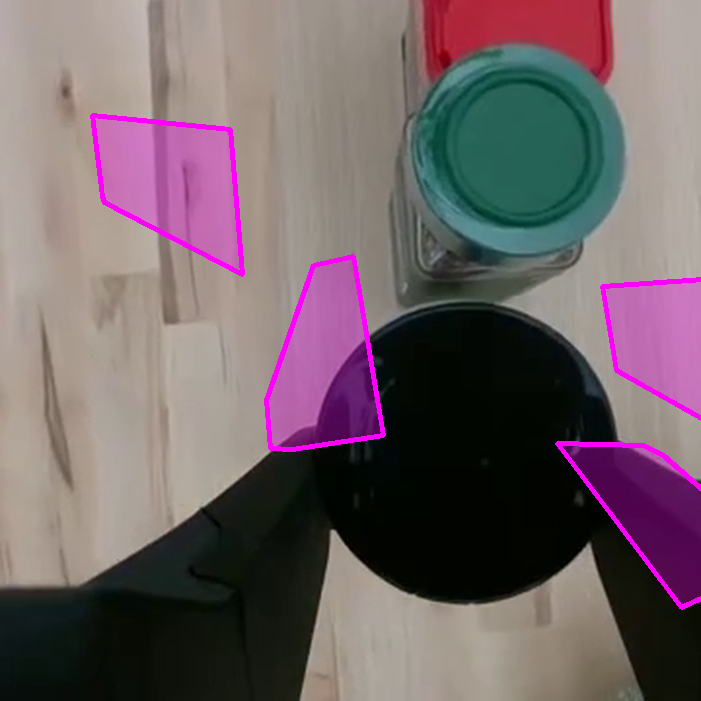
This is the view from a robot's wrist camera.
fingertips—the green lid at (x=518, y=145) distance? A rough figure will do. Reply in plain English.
0.07 m, roughly.
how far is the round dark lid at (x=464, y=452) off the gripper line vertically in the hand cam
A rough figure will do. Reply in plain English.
It's 0.01 m up.
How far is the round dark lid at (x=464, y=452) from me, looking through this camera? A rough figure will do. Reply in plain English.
Roughly 0.09 m.
